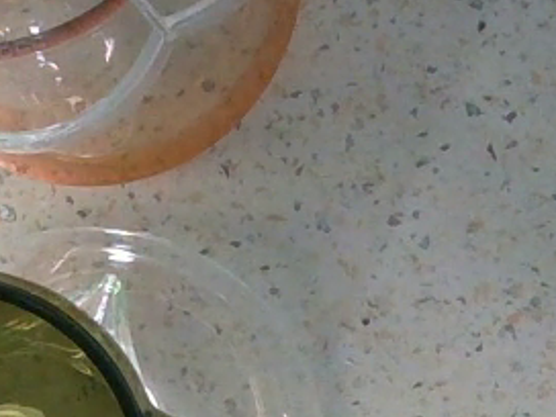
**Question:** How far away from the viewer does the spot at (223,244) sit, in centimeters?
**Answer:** 21.2 cm

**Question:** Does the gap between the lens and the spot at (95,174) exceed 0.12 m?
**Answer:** yep

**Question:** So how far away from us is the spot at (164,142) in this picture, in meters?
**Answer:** 0.212 m

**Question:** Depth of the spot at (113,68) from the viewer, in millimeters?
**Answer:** 214 mm

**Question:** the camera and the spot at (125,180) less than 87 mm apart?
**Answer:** nope

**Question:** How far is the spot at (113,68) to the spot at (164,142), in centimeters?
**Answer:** 2.4 cm

